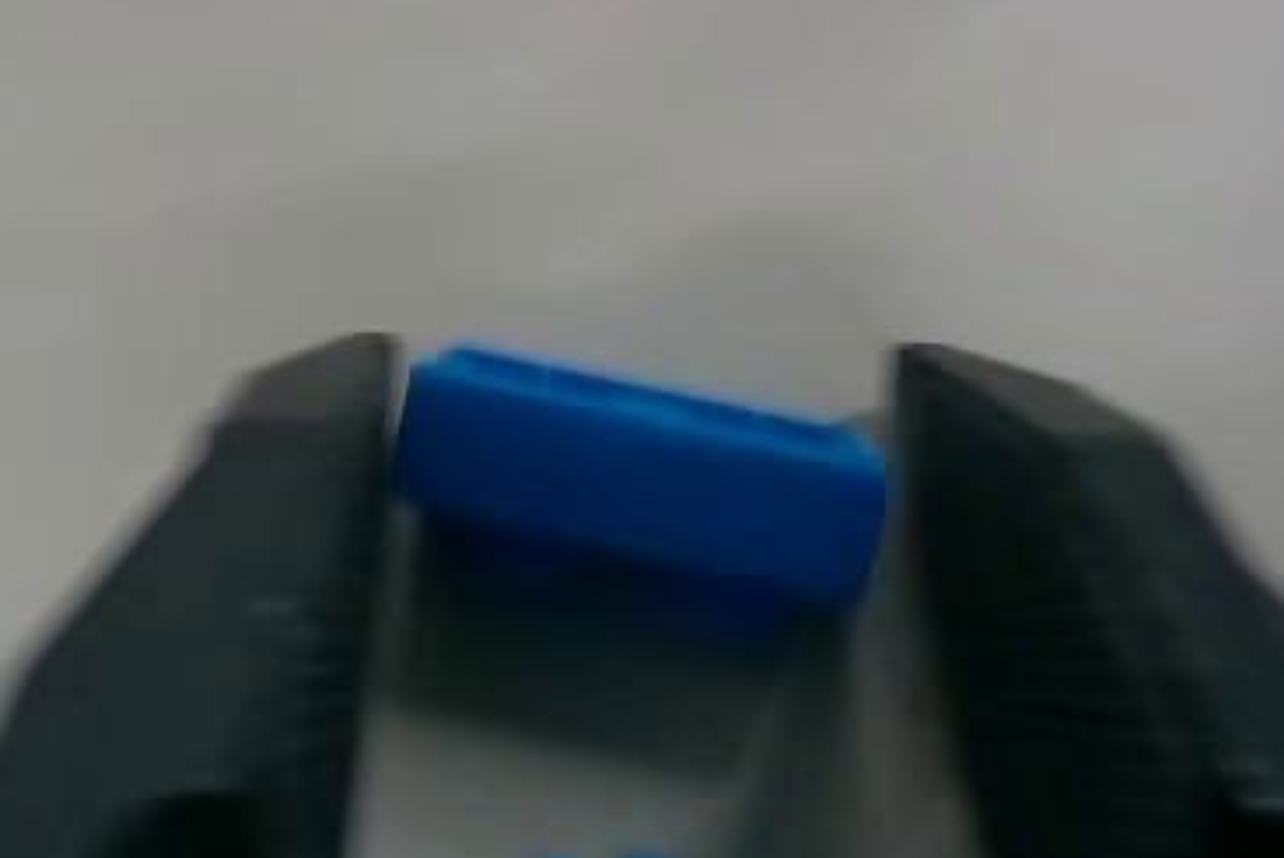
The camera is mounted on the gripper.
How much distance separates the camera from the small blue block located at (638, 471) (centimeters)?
9.1cm.
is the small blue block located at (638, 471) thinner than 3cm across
Yes.
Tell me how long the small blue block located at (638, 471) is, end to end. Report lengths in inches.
1.3in.
